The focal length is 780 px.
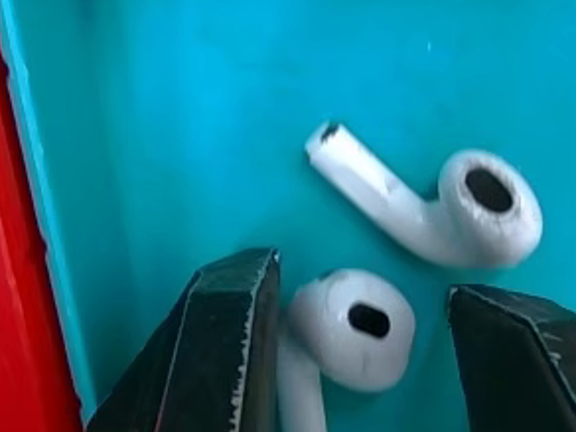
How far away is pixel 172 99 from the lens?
0.329ft

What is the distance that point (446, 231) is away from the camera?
3.93 inches

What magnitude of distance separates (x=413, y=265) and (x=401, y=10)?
0.033 m

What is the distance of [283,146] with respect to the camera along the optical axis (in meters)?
0.104

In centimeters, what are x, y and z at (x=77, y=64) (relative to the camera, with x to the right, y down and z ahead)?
(-2.5, -1.8, 9.3)

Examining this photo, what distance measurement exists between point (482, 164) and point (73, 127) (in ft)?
0.163

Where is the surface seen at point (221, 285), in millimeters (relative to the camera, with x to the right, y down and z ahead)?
(-7, 8, 86)

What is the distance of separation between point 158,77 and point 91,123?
0.035 feet

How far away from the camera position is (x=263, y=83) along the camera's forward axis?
102 mm

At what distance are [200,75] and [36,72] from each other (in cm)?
2.5

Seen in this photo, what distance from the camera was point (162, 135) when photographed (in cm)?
10.1

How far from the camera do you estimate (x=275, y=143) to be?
4.09 inches

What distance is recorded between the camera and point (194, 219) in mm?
103

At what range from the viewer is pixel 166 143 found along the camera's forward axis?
10.1 centimetres

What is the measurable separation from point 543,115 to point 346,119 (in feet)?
0.085

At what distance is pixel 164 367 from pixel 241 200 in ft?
0.117

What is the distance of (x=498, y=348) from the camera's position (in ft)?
0.266

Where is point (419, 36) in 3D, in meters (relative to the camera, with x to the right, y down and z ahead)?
(0.017, -0.023, 0.102)
